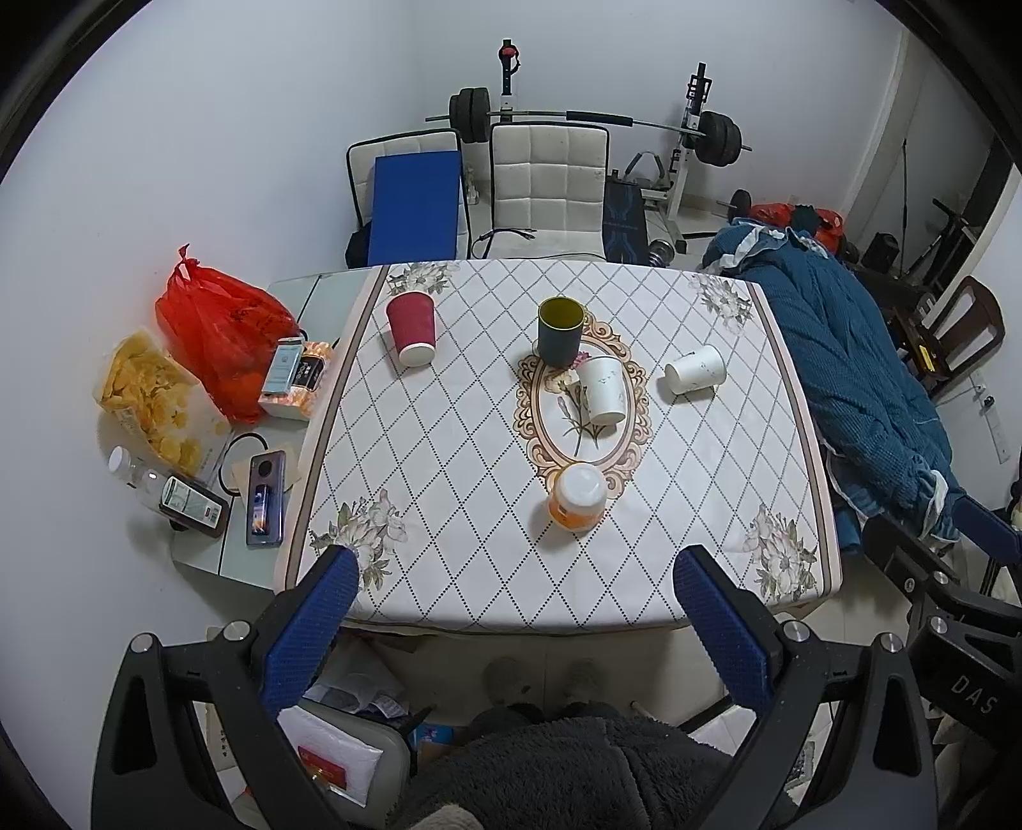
The distance from the camera to the table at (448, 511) is 55 cm.
To fit around the orange cup at (577, 497), the fingers should spread 7 cm.
The estimated width of the red paper cup at (412, 327) is 8 cm.
A straight line from the phone at (265, 498) to the red bag at (214, 326) would be 32 cm long.
The photo places the red paper cup at (412, 327) at a depth of 62 cm.
The orange cup at (577, 497) is at a depth of 46 cm.
Of the blue quilt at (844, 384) and the red bag, the one nearer the lens is the red bag.
